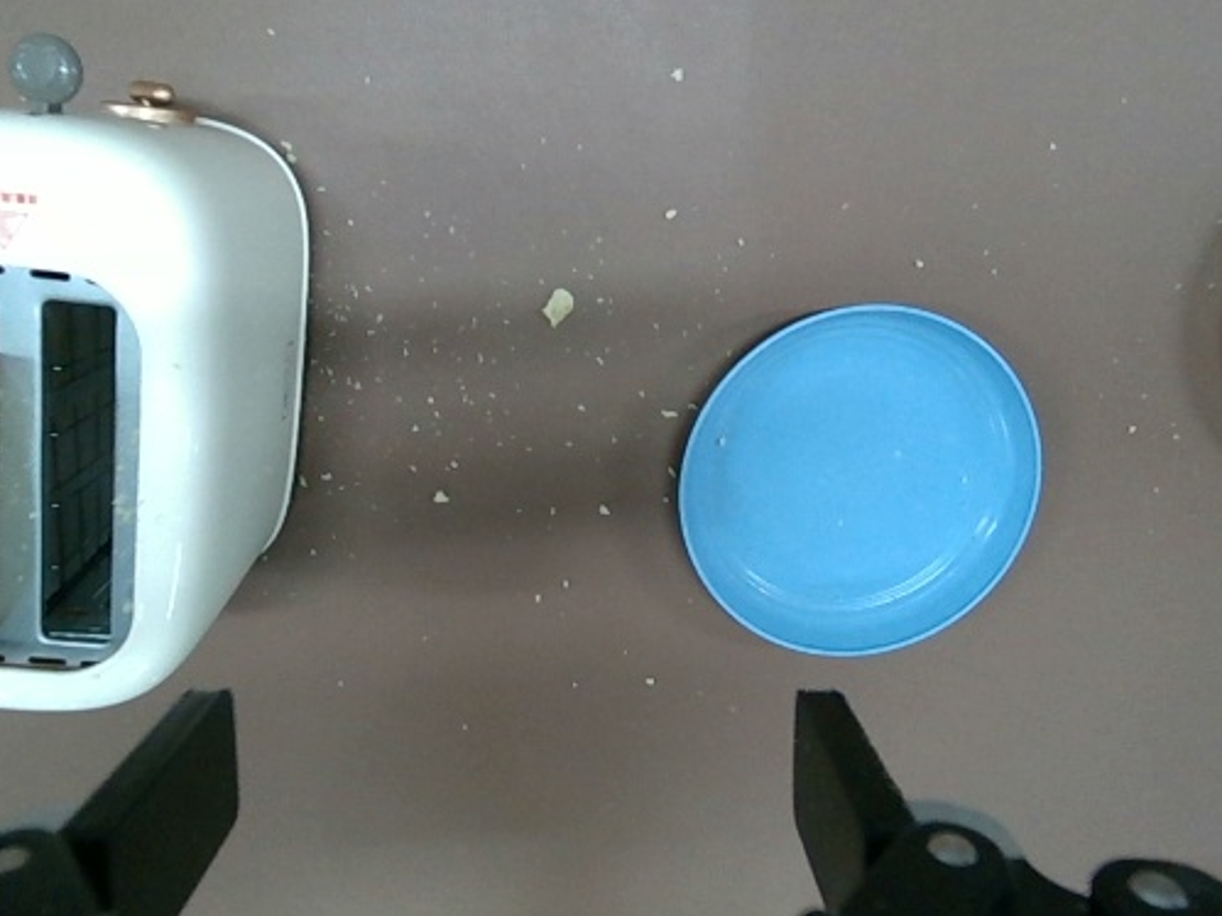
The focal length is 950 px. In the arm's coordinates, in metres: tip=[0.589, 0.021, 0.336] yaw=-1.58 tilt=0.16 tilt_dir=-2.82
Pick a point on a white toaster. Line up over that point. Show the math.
White toaster: at (216, 341)
Going straight down, the gripper lands at: (523, 316)
Offset right in the image ≈ -0.111 m
Offset up in the image ≈ 0.024 m, after correcting for the viewing angle (in raw pixels, the point is below the landing spot)
Image right, in the arm's axes = (cos(yaw), sin(yaw)) = (cos(-1.58), sin(-1.58)) = (-0.009, -1.000)
Image up, in the arm's axes = (-sin(yaw), cos(yaw)) = (1.000, -0.009)
Move = offset right * image right + offset up * image up = -0.111 * (-0.009, -1.000) + 0.024 * (1.000, -0.009) = (0.025, 0.111) m
Goal = tip + move = (0.589, 0.021) + (0.025, 0.111) = (0.614, 0.132) m
Length of the move = sqrt(0.025^2 + 0.111^2) = 0.114 m
Already lined up (within 0.02 m)? 0.114 >= 0.02, so no
